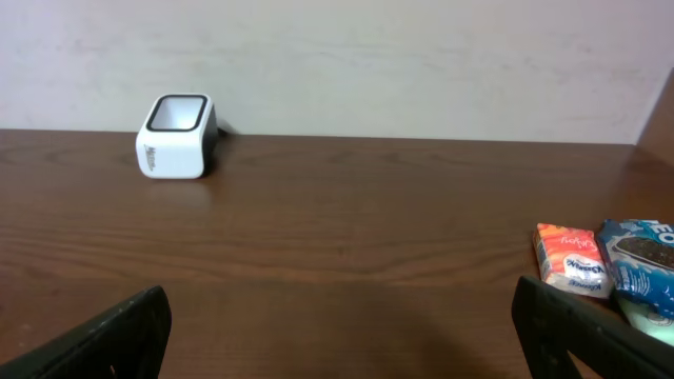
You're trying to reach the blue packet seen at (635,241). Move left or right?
right

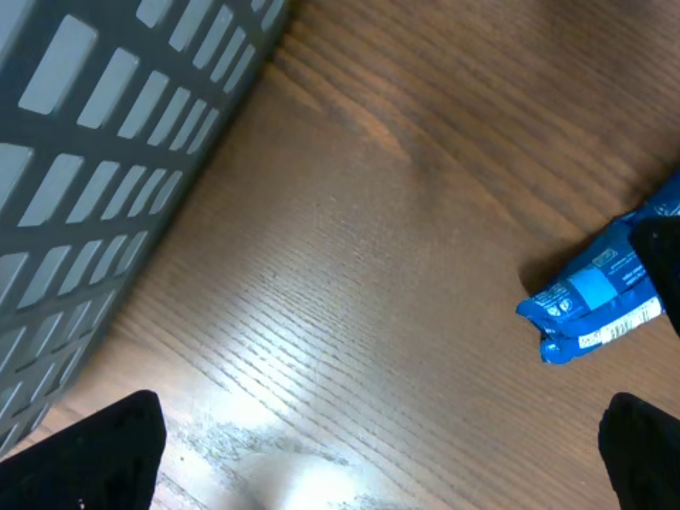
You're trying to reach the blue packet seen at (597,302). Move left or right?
right

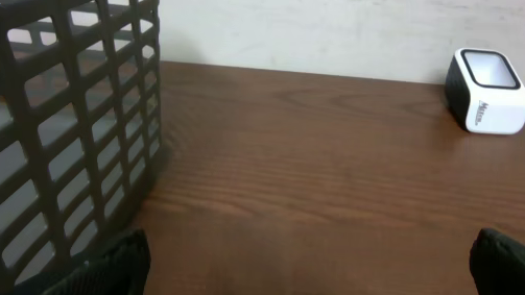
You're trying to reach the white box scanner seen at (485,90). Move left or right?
right

